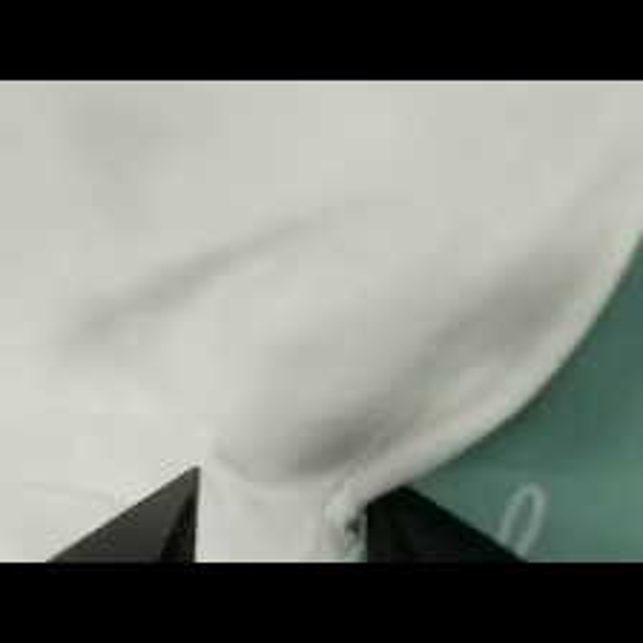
camera depth of point [150, 486] (inches): 7.9
nearest to cam (point [205, 500]|point [457, 535]): point [457, 535]
measured distance point [475, 538] to point [205, 500] (inches): 3.0
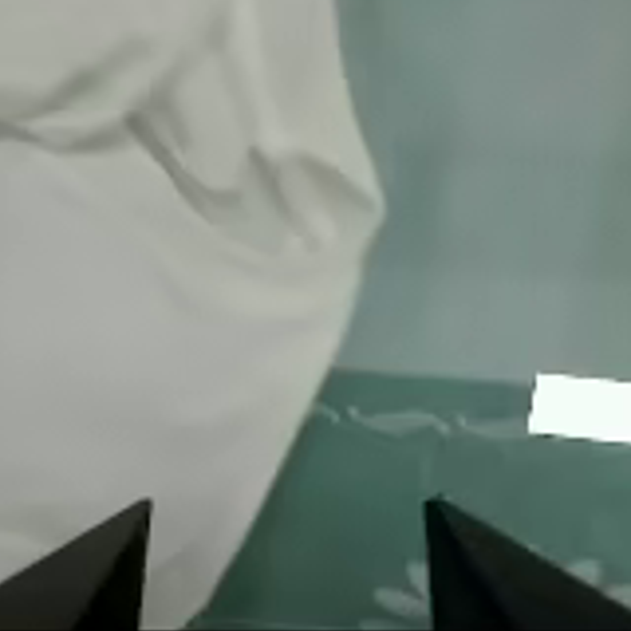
camera depth of point [278, 404] (inches): 12.5
nearest to cam (point [550, 210]|point [61, 356]): point [550, 210]
measured distance point [550, 210] to point [278, 404] (inches): 4.5
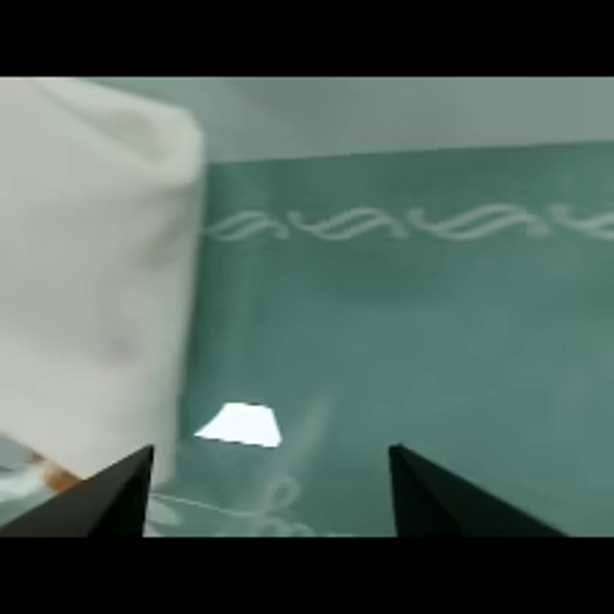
camera depth of point [130, 327] (inches): 9.8
nearest to cam (point [113, 448]|point [568, 398]): point [568, 398]
measured distance point [130, 327] to point [228, 248] (inches): 2.3
